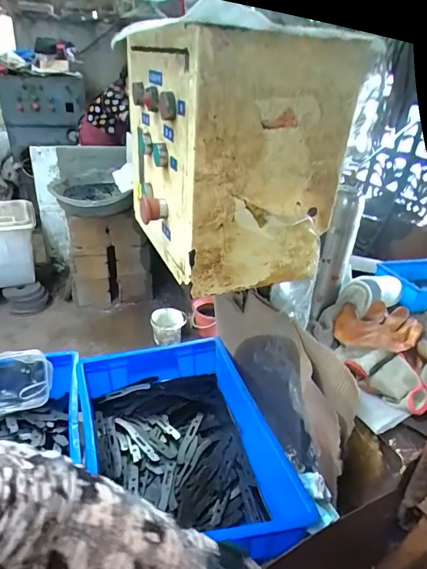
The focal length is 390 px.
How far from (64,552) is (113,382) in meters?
0.582

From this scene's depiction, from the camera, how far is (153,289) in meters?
2.445

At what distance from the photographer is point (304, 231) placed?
514mm

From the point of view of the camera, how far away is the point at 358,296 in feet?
2.118

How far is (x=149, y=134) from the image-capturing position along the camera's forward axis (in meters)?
0.558

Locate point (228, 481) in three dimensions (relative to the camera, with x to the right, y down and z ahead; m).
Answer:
(0.027, 0.355, 0.697)

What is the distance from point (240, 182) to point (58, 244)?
7.811 ft

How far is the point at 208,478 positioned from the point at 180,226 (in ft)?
1.528

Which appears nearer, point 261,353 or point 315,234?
point 315,234

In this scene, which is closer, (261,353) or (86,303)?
(261,353)

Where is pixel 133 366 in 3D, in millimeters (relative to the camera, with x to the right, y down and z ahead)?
(-168, 174, 819)

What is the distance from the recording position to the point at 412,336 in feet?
1.936

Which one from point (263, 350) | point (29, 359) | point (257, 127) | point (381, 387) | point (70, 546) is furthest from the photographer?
point (29, 359)

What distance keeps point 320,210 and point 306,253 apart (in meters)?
0.060

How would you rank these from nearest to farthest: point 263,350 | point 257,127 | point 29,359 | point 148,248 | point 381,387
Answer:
1. point 257,127
2. point 381,387
3. point 263,350
4. point 29,359
5. point 148,248

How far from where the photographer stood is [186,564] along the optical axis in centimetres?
27.2

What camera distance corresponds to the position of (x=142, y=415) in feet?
2.558

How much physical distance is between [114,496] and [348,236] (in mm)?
504

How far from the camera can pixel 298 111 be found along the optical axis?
17.22 inches

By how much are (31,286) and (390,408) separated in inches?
84.34

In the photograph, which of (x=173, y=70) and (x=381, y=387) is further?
(x=381, y=387)

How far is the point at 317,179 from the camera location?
0.485 m

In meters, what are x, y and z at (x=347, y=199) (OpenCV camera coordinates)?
(0.207, -0.131, 0.595)
